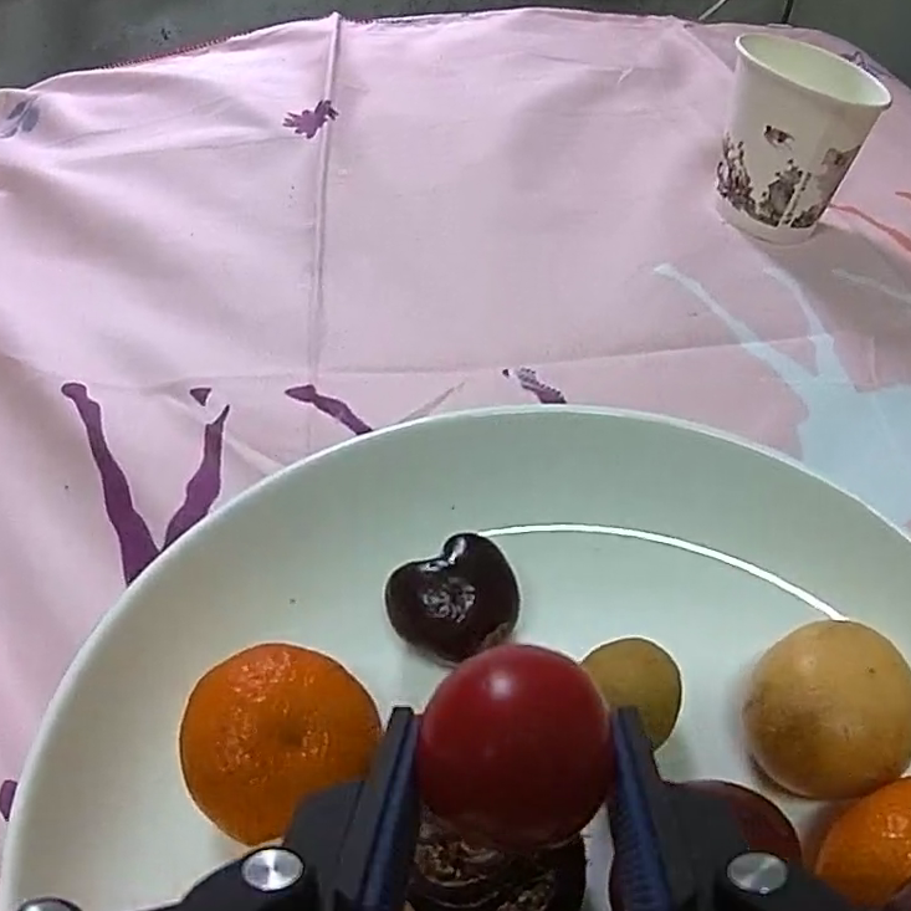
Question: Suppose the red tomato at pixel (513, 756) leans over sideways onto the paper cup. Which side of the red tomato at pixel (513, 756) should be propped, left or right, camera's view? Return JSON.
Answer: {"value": "right"}

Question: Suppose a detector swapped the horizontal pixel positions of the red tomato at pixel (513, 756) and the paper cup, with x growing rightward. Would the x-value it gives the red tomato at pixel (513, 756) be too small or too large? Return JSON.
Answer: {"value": "too large"}

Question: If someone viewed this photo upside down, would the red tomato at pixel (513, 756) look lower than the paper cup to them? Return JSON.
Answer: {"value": "no"}

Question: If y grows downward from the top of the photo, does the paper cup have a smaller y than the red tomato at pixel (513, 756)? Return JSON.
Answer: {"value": "yes"}

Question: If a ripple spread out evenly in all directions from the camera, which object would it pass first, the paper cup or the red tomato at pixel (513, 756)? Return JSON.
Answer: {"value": "the red tomato"}

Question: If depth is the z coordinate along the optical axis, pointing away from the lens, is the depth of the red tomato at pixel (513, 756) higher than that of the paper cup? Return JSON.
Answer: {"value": "no"}

